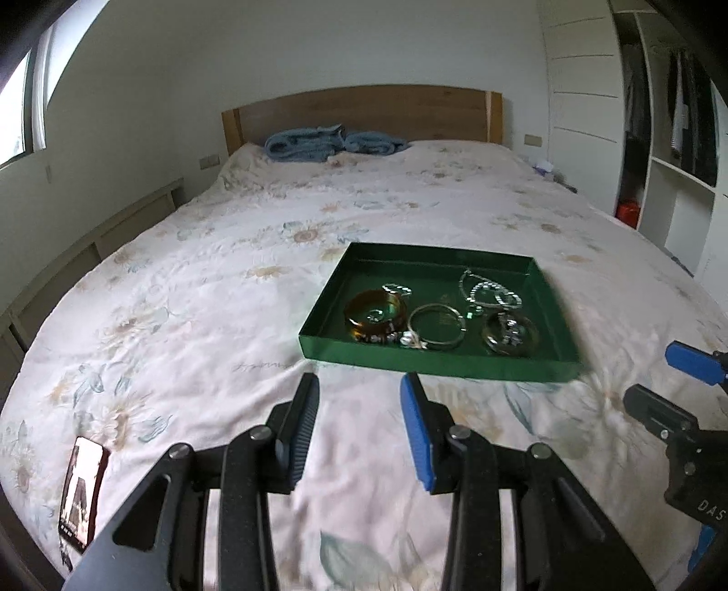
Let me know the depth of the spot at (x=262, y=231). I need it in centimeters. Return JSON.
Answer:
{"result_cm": 61.2}
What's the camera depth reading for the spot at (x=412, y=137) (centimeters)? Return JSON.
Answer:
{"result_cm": 148.2}
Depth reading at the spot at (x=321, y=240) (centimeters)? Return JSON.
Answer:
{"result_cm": 53.2}
